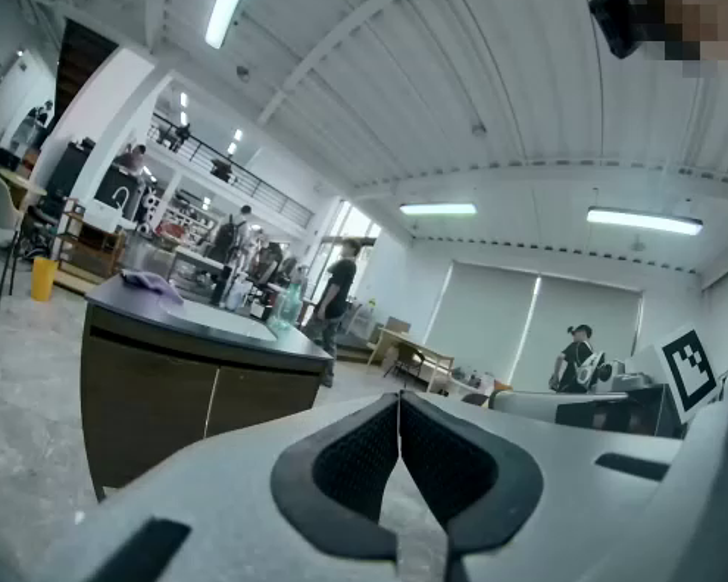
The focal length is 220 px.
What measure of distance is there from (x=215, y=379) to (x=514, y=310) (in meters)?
3.989

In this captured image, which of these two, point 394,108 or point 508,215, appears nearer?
point 394,108

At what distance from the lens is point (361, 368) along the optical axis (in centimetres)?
361.0

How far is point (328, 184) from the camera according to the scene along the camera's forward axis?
136.46 inches

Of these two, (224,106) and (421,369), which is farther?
(421,369)

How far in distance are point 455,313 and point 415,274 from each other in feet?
4.010

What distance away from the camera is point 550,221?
89.00 inches

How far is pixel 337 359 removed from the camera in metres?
3.651

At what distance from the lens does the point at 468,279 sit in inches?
155.23

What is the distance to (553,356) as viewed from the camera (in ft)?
8.775

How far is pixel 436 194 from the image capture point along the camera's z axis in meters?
2.979

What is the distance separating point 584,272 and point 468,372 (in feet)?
8.277

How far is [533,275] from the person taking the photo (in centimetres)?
315.6

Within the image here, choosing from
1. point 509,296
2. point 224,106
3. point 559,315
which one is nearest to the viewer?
point 224,106

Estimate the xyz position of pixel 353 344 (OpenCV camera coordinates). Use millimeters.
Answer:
(-201, 1012, 4150)

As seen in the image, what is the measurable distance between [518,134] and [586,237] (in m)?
1.924

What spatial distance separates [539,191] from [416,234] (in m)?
2.923

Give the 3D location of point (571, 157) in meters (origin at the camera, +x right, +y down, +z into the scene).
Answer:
(1.851, -1.214, 1.311)

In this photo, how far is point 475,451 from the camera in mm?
65

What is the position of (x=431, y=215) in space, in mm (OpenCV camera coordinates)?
(1169, -1331, 3636)

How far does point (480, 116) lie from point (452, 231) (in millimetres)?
2548

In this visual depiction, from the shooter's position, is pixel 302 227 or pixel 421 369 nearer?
pixel 421 369

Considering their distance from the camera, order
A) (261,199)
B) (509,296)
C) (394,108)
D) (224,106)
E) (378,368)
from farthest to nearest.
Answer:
1. (261,199)
2. (378,368)
3. (509,296)
4. (224,106)
5. (394,108)
